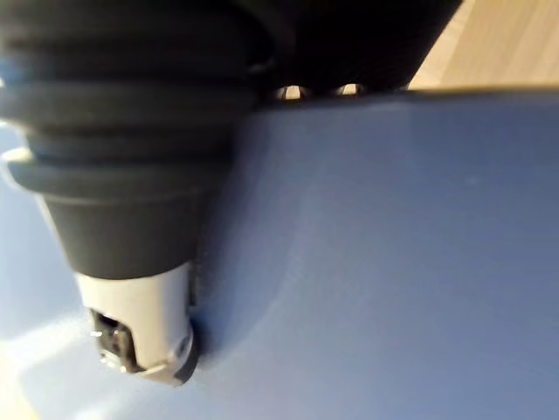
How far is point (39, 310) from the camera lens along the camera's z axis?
0.369 feet

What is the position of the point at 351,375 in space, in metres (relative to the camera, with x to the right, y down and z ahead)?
(0.023, 0.045, 0.075)

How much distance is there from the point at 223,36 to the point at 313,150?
0.101 feet

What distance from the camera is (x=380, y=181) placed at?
0.259 ft

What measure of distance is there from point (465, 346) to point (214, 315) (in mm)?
62

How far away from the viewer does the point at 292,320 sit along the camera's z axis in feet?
0.266

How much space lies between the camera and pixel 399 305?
64 mm

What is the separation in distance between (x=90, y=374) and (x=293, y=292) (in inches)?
4.07

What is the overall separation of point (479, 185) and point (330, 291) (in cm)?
4.6

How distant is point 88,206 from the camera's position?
0.055 meters

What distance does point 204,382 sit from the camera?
105 mm

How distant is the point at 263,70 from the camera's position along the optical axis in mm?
69

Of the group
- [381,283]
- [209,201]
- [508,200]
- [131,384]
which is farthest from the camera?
[131,384]

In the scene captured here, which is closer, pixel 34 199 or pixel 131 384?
pixel 34 199

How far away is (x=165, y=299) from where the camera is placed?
66mm

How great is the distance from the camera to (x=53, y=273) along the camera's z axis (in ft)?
0.420

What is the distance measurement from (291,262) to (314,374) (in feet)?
0.138

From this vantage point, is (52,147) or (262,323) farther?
(262,323)

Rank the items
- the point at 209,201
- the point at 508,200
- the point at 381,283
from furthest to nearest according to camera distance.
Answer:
the point at 381,283
the point at 209,201
the point at 508,200

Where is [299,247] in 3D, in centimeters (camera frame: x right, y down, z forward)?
(0.7, 0.7, 6.8)

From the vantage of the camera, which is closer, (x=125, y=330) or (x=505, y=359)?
(x=505, y=359)

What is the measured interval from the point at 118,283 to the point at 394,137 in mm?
78

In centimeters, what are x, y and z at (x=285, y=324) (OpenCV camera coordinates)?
(0.4, 3.3, 8.3)
